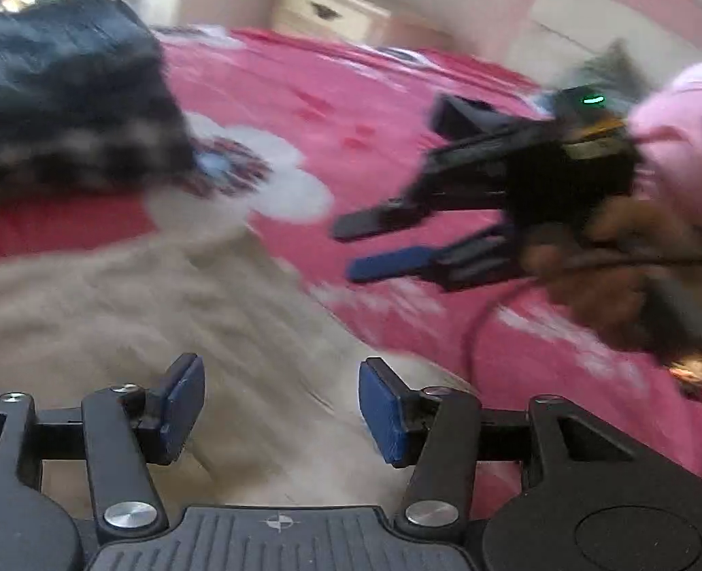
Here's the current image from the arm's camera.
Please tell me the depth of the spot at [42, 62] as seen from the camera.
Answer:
The camera is separated from the spot at [42, 62] by 318 mm.
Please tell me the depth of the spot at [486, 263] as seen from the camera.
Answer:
The camera is separated from the spot at [486, 263] by 311 mm.
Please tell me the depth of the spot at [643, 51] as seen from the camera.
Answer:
The camera is separated from the spot at [643, 51] by 1164 mm.
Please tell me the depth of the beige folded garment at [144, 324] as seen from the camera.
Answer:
The camera is separated from the beige folded garment at [144, 324] by 242 mm.
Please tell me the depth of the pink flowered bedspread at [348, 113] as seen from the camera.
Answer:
The camera is separated from the pink flowered bedspread at [348, 113] by 716 mm.
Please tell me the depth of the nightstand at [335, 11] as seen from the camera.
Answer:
The camera is separated from the nightstand at [335, 11] by 1557 mm.
